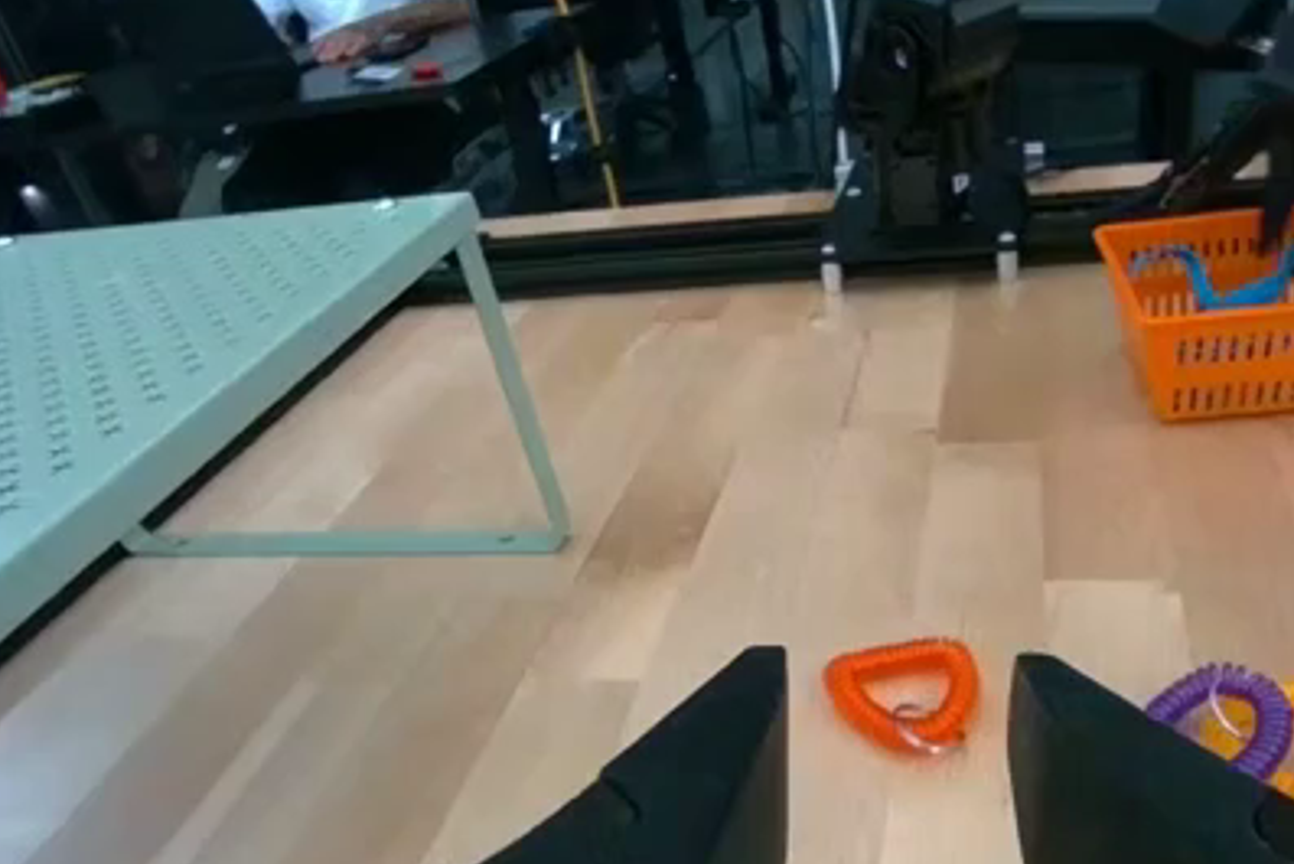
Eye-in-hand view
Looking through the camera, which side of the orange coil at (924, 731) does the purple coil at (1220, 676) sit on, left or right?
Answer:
right
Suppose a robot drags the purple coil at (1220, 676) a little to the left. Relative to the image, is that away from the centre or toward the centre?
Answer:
toward the centre
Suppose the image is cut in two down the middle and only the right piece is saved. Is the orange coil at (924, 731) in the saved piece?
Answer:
yes
